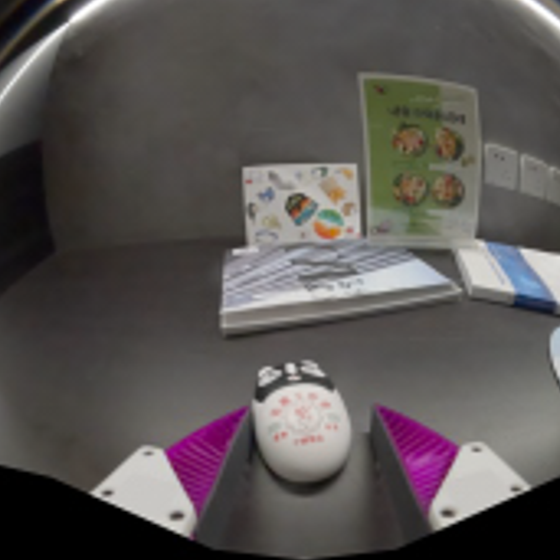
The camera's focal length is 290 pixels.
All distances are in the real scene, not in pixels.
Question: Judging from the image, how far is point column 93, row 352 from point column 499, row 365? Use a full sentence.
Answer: The vector from point column 93, row 352 to point column 499, row 365 has a length of 44.7 centimetres.

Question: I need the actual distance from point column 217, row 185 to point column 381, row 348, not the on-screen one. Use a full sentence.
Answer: The Euclidean distance from point column 217, row 185 to point column 381, row 348 measures 45.9 centimetres.

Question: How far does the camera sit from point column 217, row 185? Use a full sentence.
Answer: The distance from the camera to point column 217, row 185 is 56.1 centimetres.

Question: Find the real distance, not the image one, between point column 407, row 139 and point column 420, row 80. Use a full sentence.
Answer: The direct distance between point column 407, row 139 and point column 420, row 80 works out to 11.8 centimetres.

